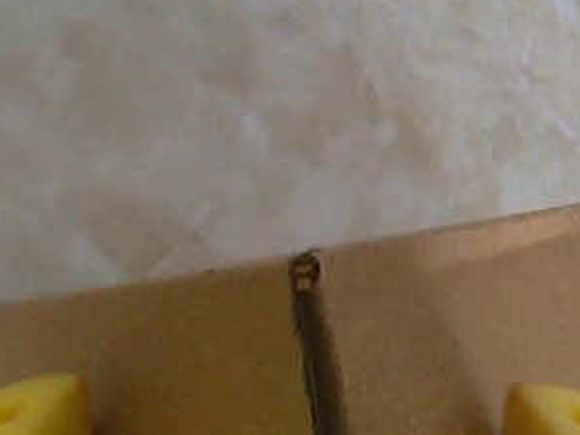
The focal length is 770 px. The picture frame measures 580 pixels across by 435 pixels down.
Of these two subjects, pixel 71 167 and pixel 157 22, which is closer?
pixel 71 167

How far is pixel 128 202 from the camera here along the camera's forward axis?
0.834 feet

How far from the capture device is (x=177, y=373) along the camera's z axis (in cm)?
9.0

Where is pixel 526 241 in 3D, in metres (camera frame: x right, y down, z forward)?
(0.037, 0.004, 0.121)

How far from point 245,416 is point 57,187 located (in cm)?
17.1

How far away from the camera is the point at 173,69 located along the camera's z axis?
10.79 inches

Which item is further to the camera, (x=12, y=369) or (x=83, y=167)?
(x=83, y=167)

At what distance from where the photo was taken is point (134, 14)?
265mm

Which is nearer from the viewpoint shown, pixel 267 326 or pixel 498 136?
pixel 267 326

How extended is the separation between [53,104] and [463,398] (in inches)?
7.20

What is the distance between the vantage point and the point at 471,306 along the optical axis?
0.103 meters

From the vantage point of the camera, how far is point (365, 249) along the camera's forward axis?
0.088 metres

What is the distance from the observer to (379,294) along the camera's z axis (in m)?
0.088

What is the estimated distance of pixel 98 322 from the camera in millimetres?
100

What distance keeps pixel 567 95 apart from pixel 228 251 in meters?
0.297

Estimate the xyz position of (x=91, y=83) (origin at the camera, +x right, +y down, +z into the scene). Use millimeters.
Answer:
(-65, -44, 250)

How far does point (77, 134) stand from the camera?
0.245 meters

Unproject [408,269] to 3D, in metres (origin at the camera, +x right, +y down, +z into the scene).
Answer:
(0.014, 0.006, 0.094)

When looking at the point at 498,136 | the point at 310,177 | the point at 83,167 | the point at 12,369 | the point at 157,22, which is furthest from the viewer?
the point at 498,136

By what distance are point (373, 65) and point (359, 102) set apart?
2.3 centimetres

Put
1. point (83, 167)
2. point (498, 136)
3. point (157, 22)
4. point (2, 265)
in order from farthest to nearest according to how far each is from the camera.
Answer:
point (498, 136), point (157, 22), point (83, 167), point (2, 265)

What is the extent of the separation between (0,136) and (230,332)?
0.167 metres

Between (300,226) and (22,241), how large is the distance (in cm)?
11.4
